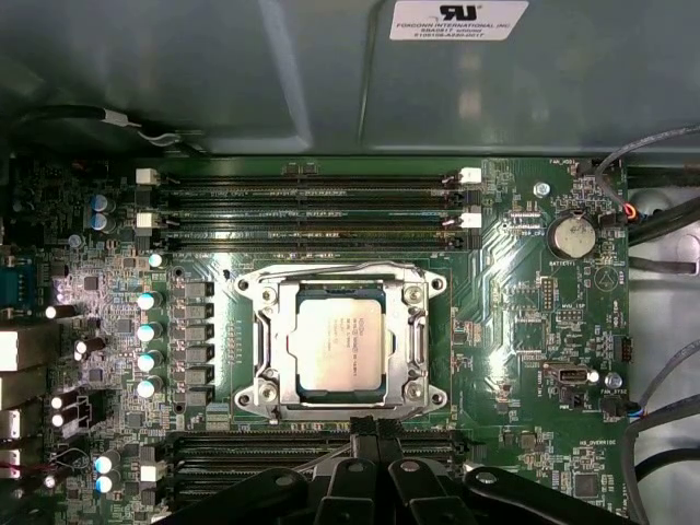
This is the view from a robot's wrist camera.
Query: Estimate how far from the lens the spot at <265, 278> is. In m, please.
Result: 0.209
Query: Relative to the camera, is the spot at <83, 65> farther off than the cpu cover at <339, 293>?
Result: no
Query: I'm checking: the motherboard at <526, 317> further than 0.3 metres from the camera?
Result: no
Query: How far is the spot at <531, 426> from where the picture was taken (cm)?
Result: 21.2
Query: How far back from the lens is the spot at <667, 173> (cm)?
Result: 22.9
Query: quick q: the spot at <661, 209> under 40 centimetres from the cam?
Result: yes
